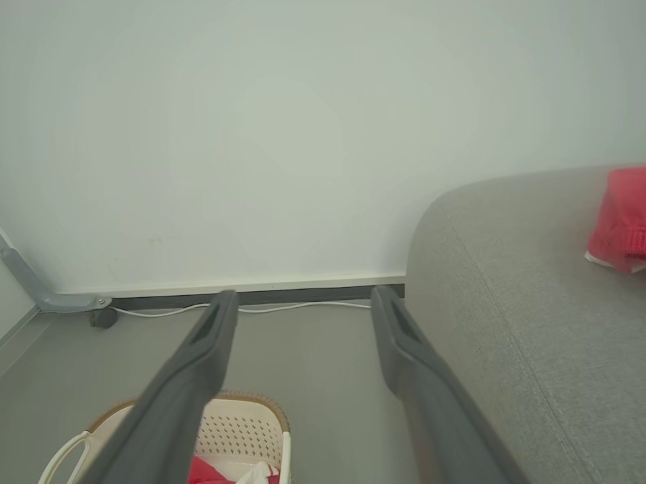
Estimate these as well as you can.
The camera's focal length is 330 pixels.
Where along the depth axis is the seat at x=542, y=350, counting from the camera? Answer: 0.250 meters, roughly.
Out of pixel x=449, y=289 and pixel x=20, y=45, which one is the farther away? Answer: Pixel x=20, y=45 is more distant.
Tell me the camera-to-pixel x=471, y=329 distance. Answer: Estimated at 0.317 meters.
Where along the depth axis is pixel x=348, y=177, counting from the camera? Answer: Pixel x=348, y=177 sits about 0.675 meters away.
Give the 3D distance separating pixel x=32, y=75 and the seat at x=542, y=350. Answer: It comes to 0.866 meters.
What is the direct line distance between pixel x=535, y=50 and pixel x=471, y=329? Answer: I'd say 0.481 meters.
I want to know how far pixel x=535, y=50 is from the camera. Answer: 0.547 meters, roughly.
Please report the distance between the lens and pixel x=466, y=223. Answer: I'd estimate 0.423 meters.
